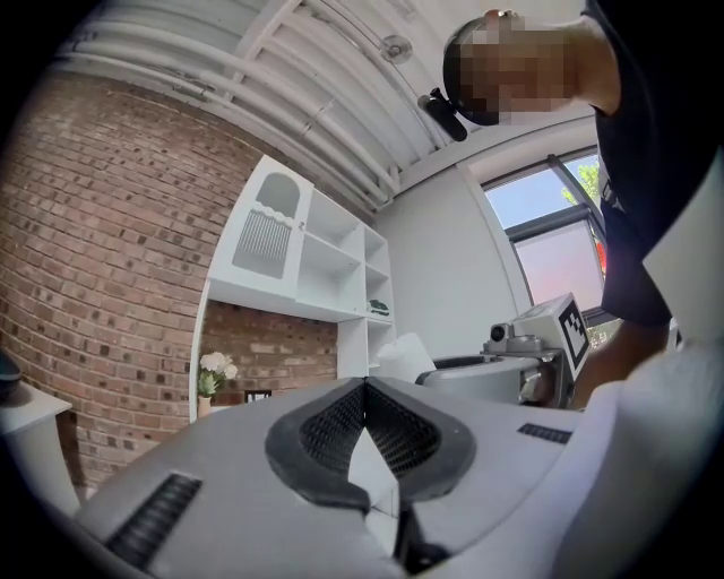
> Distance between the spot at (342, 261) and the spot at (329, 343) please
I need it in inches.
21.3 inches
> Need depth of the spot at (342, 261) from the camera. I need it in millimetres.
Looks like 1032 millimetres.
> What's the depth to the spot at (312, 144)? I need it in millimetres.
It's 1109 millimetres away.
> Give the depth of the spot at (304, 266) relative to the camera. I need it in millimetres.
Its depth is about 1002 millimetres.
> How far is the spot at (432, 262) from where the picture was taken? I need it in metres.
The depth is 1.396 metres.
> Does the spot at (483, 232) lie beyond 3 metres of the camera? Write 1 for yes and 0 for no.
0
